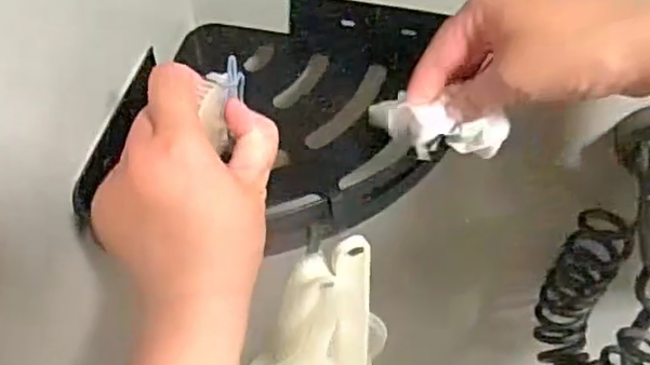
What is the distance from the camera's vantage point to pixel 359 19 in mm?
518

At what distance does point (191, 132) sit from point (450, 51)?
15.6cm

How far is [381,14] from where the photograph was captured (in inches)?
20.30

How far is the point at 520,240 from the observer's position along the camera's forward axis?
1.293 meters

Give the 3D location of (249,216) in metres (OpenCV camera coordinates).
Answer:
(-0.041, 0.018, 0.354)

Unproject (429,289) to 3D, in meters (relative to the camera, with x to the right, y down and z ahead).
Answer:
(0.198, 0.213, 1.371)

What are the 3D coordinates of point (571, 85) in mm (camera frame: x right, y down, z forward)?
(117, -46, 353)

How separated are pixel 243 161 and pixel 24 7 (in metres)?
0.135

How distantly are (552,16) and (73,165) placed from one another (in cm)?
26.9

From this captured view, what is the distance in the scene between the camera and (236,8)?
1.735ft

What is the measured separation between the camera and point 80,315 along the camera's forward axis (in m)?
0.425

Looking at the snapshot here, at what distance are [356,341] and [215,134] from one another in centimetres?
19.7

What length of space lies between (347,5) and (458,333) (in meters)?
0.987

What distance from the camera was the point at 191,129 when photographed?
1.118 feet

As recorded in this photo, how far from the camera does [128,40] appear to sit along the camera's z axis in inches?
17.52

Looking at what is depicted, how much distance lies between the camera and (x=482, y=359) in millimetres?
1366

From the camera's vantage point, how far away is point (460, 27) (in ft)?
1.283
